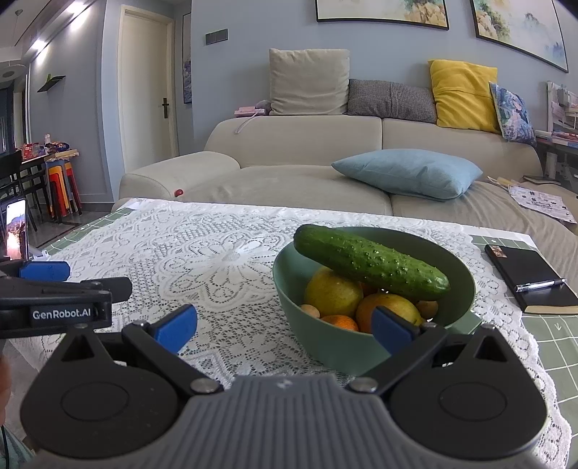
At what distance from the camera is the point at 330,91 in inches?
50.58

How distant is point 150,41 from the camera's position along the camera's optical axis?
207.3cm

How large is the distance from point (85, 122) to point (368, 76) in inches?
98.79

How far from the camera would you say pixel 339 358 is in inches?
7.48

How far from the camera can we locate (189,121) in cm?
273.5

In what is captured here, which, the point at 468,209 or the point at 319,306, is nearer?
the point at 319,306

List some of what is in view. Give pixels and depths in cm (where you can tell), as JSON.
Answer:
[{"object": "orange", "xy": [341, 323]}, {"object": "notebook", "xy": [531, 278]}, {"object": "yellow fruit", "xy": [332, 292], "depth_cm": 25.4}, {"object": "lace cloth", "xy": [202, 260]}, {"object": "cucumber", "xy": [369, 263], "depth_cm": 23.0}, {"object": "green bowl", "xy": [347, 355], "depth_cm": 18.2}]

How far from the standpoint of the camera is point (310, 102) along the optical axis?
4.334ft

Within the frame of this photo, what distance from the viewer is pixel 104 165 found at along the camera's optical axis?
2.037 metres

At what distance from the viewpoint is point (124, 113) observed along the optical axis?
6.898 feet

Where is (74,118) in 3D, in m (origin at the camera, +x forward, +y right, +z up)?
(1.920, -2.153, 1.276)

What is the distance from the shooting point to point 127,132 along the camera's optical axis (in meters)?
2.206

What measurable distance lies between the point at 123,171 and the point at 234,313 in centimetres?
253.5

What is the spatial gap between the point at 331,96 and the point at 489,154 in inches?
35.45

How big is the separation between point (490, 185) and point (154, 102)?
311.4cm

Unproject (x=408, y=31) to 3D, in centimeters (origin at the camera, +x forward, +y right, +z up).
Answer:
(106.8, 70.8, 120.9)

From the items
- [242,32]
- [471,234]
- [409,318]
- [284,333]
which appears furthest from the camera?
[242,32]

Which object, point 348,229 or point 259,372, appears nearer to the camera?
point 259,372
